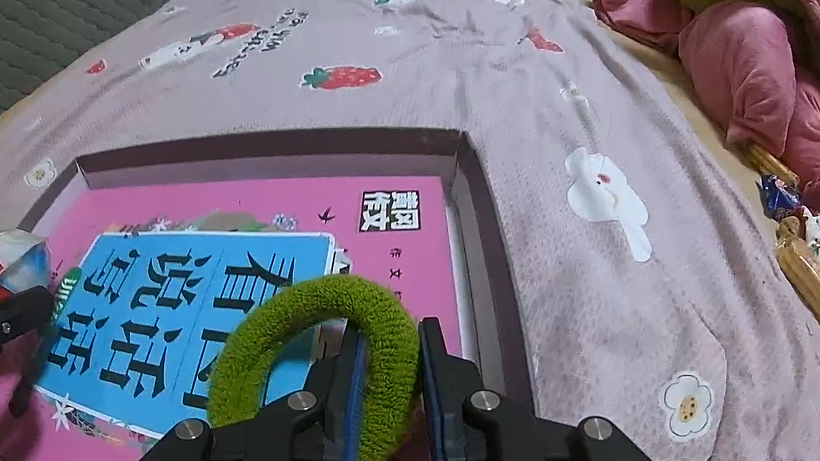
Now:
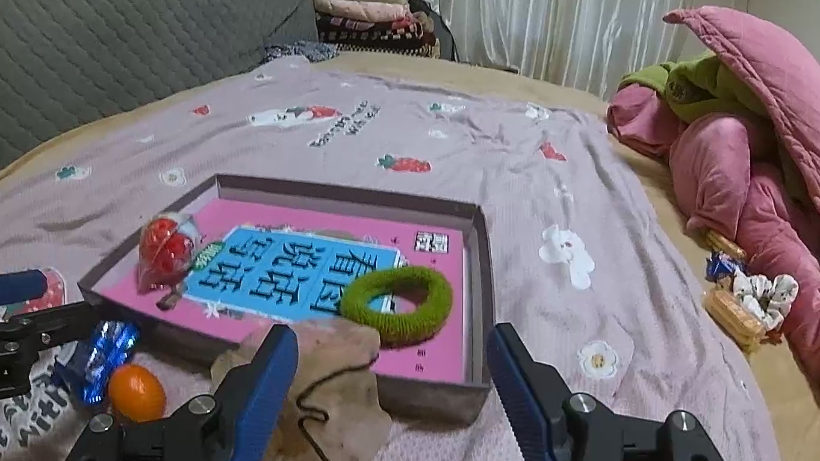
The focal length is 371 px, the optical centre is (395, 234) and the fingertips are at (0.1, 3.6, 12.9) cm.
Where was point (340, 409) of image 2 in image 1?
out of view
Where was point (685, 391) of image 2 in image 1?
[784, 422]
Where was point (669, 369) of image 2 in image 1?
[770, 393]
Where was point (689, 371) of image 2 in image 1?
[787, 388]
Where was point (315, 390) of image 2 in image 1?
out of view
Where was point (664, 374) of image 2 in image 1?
[762, 401]
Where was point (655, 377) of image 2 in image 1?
[757, 415]
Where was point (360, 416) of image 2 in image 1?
out of view
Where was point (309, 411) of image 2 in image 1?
out of view
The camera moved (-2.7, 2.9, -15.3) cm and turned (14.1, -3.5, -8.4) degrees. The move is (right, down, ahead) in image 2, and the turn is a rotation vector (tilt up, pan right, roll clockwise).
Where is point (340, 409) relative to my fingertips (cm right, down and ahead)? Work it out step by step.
In image 1: out of view, so can't triangulate
Depth by eye ≈ 13.4 cm
Right of the camera ≈ -2.2 cm
Down from the camera ≈ 6.9 cm
From the fingertips = (right, down, depth) − fingertips = (-2.2, 6.9, 13.4) − (0.1, 3.6, 12.9) = (-2.3, 3.3, 0.5) cm
Between the fingers? no
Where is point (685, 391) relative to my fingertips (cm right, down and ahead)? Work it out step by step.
In image 1: (784, 422)
Lens distortion: too large to triangulate
Depth by eye ≈ 19.9 cm
Right of the camera ≈ 22.3 cm
Down from the camera ≈ 12.0 cm
From the fingertips = (right, down, depth) − fingertips = (22.3, 12.0, 19.9) − (0.1, 3.6, 12.9) = (22.2, 8.4, 7.0) cm
Between the fingers? no
